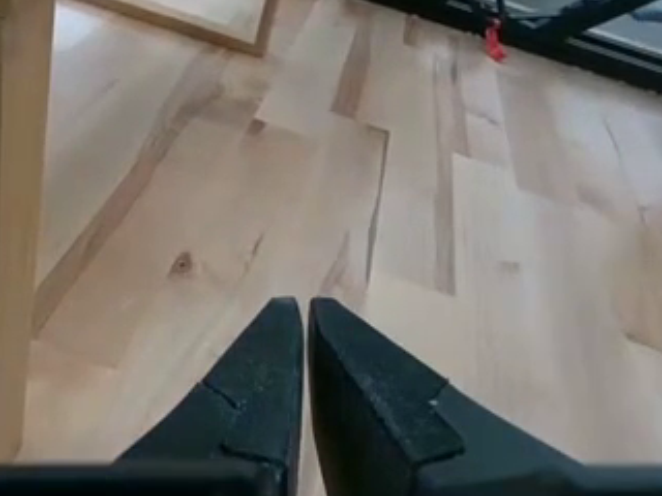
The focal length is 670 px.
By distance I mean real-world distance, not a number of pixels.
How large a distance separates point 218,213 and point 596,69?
0.530 metres

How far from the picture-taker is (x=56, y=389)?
0.235m

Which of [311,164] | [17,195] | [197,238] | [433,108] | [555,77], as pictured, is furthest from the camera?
[555,77]

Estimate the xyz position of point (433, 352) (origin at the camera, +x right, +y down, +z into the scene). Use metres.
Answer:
(0.044, 0.046, 0.312)

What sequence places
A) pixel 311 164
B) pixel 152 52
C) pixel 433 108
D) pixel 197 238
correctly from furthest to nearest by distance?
pixel 433 108 > pixel 152 52 > pixel 311 164 > pixel 197 238

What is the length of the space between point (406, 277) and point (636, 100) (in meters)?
0.451

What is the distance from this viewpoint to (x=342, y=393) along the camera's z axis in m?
0.082

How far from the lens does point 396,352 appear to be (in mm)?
87

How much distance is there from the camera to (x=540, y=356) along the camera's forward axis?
1.097ft

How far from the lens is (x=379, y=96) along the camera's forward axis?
512 mm

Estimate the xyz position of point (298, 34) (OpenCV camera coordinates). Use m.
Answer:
(-0.028, -0.184, 0.567)

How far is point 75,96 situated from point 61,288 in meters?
0.162

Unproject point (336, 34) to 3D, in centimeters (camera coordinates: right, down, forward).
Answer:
(0.4, -19.1, 59.2)

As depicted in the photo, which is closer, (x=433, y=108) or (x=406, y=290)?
(x=406, y=290)

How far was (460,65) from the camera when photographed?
2.030ft

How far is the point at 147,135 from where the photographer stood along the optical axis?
374 mm

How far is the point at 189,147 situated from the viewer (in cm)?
37.8

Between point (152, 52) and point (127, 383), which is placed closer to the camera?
point (127, 383)

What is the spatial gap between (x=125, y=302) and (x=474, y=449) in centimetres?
23.4

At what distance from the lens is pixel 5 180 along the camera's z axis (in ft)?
0.416

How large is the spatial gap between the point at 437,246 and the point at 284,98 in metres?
0.160

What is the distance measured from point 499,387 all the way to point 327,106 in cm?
24.2

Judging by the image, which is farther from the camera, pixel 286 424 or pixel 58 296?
pixel 58 296
